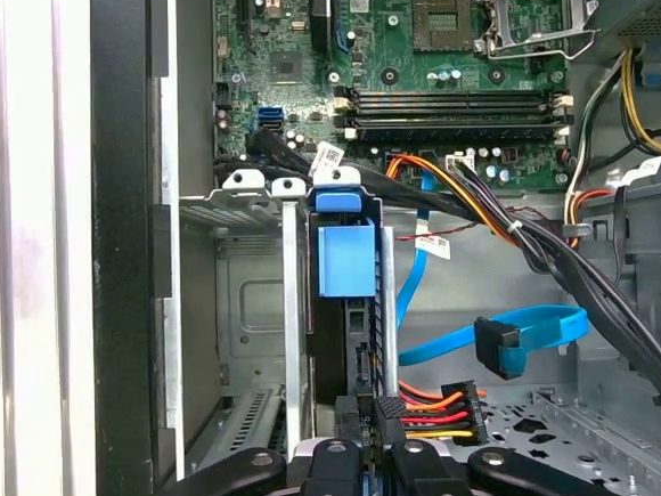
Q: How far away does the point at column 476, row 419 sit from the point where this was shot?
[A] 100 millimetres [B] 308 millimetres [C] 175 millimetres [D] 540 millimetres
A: [C]
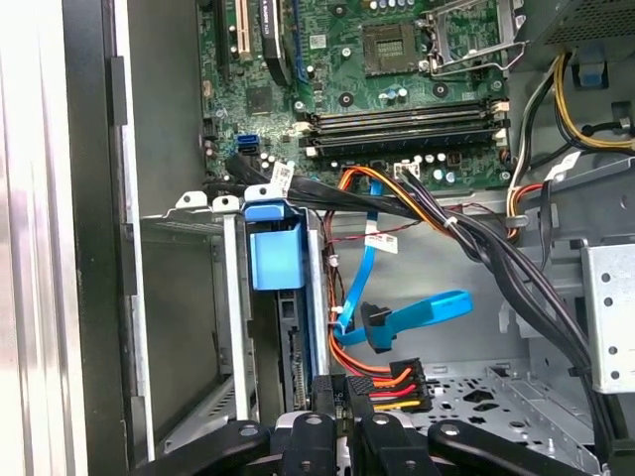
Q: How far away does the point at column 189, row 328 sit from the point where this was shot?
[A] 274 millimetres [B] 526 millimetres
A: [A]
